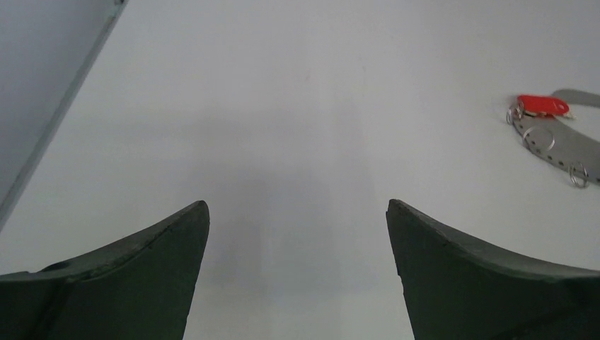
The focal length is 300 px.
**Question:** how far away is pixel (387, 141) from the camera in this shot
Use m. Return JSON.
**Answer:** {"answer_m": 0.280}

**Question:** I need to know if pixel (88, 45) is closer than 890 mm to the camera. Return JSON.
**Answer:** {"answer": true}

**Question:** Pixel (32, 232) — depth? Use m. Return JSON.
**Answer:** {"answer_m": 0.239}

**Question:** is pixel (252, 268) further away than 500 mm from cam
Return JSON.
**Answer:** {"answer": false}

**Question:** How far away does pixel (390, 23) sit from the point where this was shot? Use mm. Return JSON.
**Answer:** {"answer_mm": 378}

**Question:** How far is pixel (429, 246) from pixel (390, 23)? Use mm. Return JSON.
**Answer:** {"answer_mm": 353}

